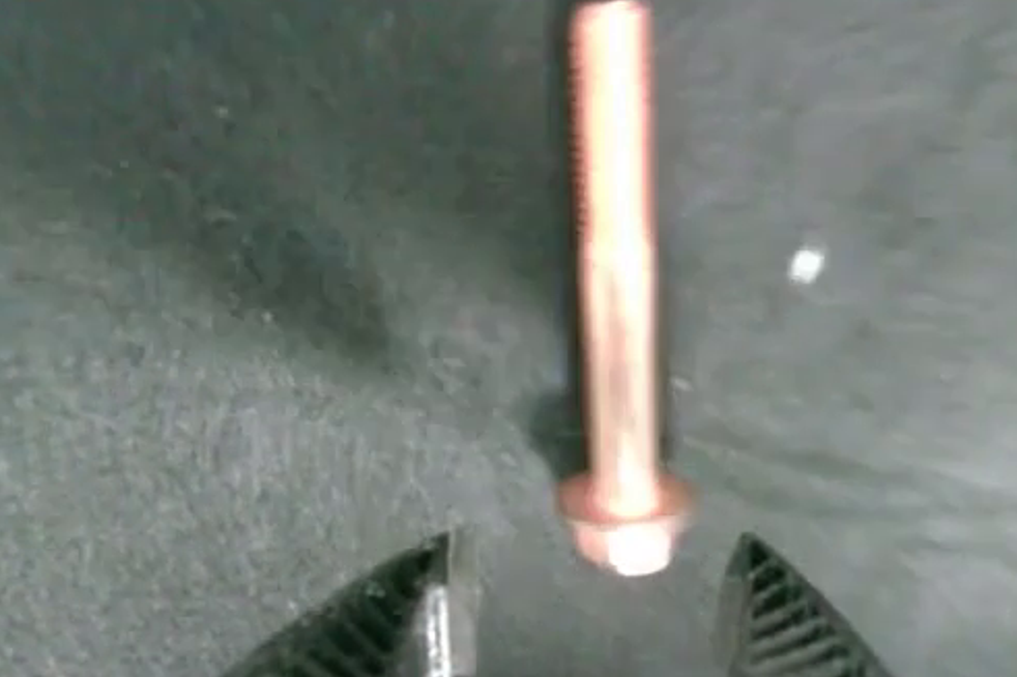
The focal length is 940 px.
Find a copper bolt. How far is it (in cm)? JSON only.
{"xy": [609, 305], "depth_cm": 12.1}
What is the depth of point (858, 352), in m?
0.12
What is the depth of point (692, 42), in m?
0.11
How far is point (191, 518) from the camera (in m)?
0.15
